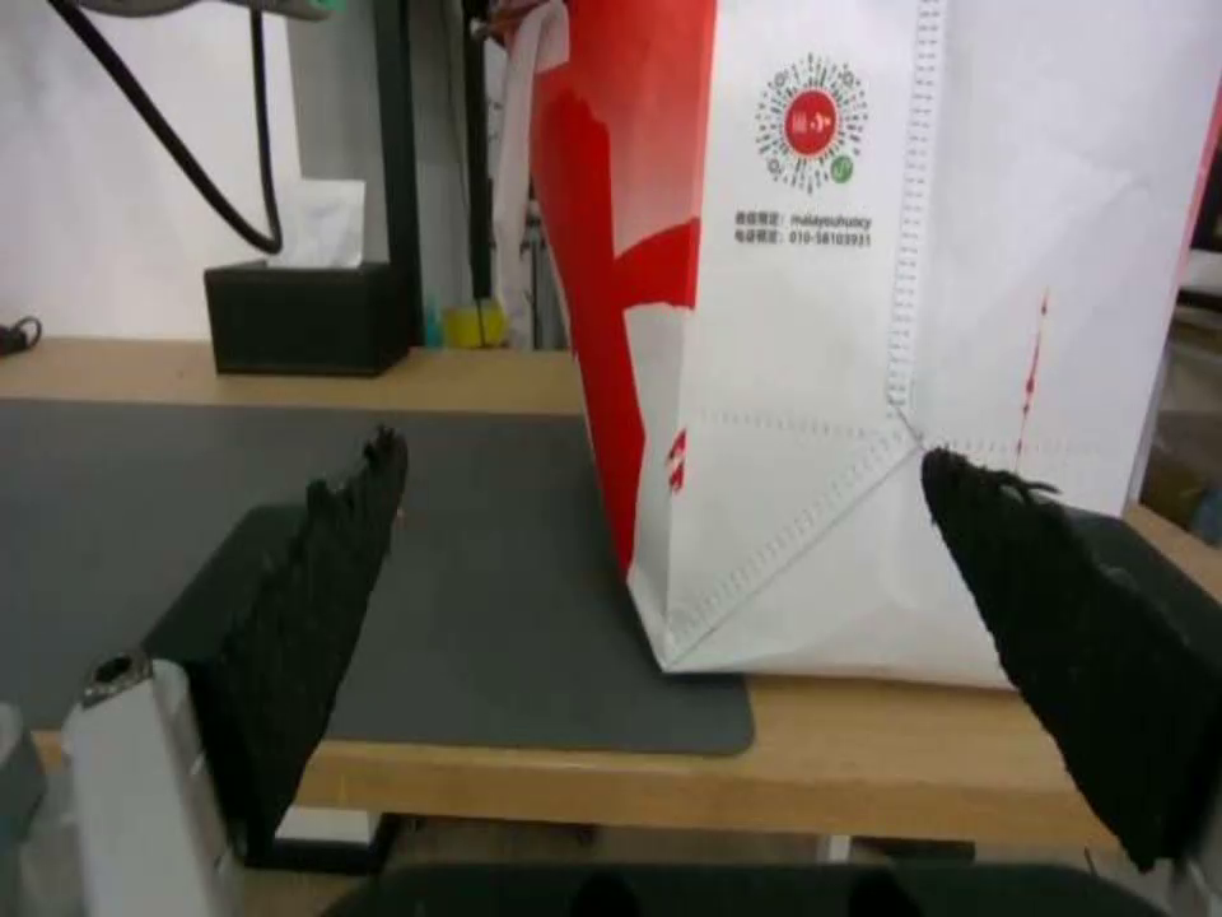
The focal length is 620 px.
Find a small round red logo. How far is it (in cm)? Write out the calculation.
Pixel: (812, 122)
Edge pixels: (784, 123), (838, 123)
Size in pixels = 838 - 784 = 54 px
True size ≈ 2.2 cm
Distance = focal length × true size / size in pixels = 620 × 2.2 / 54 = 25.3 cm
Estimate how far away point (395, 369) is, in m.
0.770
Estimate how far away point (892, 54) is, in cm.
24.6
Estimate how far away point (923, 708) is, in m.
0.305
